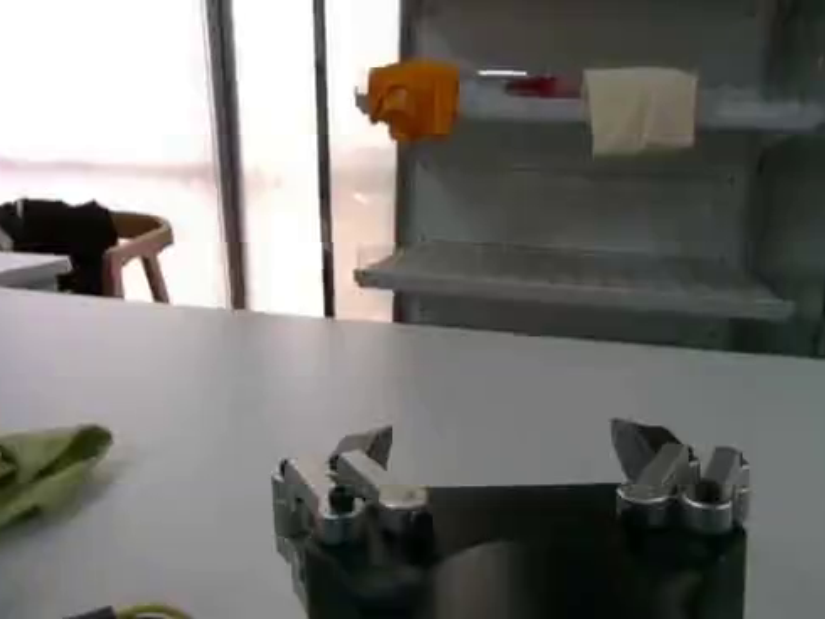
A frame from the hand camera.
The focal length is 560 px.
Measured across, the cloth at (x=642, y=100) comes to 19.4 cm.
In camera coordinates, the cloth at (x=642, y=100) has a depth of 103.6 cm.
